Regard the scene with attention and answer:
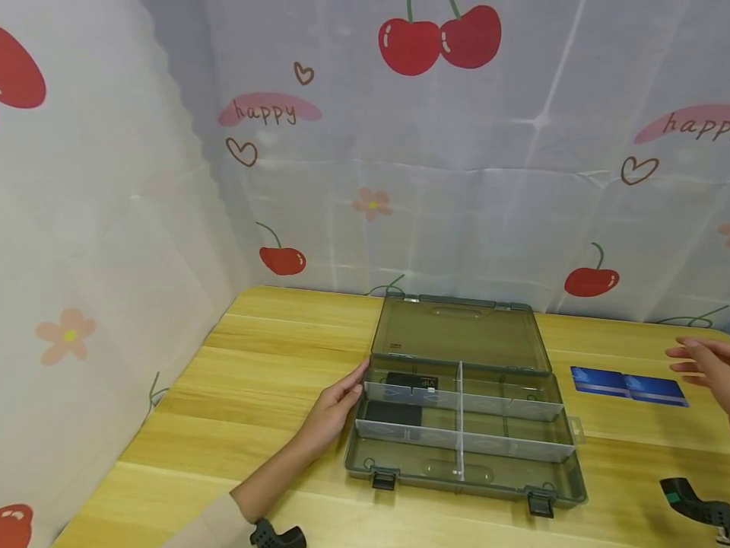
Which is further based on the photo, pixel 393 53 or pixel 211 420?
pixel 211 420

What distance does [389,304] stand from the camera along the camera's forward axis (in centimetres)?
76.2

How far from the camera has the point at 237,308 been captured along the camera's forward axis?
77.1 centimetres

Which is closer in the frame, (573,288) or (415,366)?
(415,366)

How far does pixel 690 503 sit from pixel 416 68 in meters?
0.632

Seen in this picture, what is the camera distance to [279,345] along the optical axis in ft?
2.246

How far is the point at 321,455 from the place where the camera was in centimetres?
51.3

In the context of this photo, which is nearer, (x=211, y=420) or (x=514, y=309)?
(x=211, y=420)

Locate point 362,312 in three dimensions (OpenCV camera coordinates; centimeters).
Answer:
(-0.5, 9.0, 75.8)

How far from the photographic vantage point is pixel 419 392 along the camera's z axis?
555 mm

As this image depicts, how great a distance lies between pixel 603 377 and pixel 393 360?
35.7 centimetres

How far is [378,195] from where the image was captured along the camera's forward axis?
615 mm

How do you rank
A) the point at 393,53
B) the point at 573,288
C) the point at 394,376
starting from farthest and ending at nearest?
the point at 573,288
the point at 394,376
the point at 393,53

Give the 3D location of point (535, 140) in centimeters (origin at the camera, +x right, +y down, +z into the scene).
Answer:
(24.4, -21.2, 50.4)

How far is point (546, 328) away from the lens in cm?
71.6

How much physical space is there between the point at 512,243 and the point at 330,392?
0.410m

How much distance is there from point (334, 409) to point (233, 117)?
504 mm

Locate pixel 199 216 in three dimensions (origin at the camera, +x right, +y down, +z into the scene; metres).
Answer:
(-0.273, -0.106, 0.622)

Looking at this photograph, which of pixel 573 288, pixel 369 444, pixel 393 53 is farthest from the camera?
pixel 573 288

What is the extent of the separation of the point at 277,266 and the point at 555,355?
57.2 centimetres

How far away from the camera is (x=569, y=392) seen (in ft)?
1.874

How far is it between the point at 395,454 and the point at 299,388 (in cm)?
19.4

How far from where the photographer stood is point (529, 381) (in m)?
0.577
